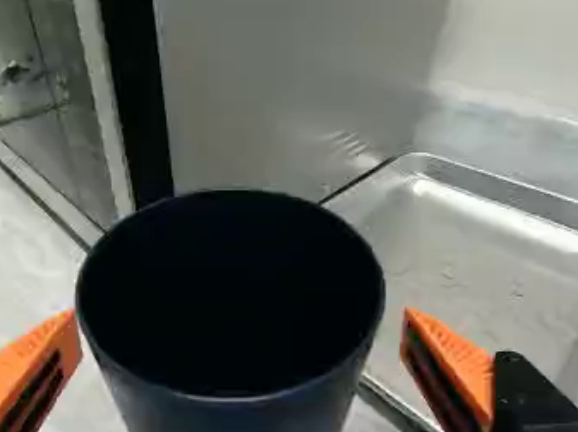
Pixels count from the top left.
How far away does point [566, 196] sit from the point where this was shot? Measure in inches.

About 18.4 in.

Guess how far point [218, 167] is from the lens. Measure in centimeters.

About 27.9 cm.

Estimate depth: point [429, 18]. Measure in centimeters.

About 43.0 cm.

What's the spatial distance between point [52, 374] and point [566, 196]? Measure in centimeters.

About 50.1 cm.

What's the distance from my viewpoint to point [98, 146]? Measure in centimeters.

About 23.5 cm.

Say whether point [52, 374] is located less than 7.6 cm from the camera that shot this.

No.

